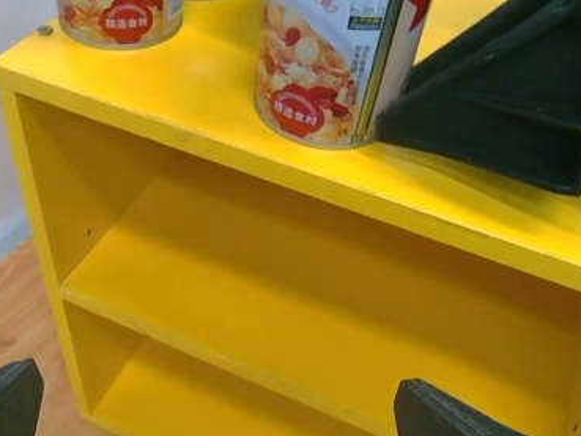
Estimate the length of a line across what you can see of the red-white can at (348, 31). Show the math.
Real span ≈ 6.0 cm
Edge pixels: (263, 24), (419, 38)
Apparent span = sqrt((419 - 263)^2 + (38 - 24)^2) = 157 px
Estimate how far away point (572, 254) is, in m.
0.229
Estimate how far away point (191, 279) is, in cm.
42.1
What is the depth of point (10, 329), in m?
0.617
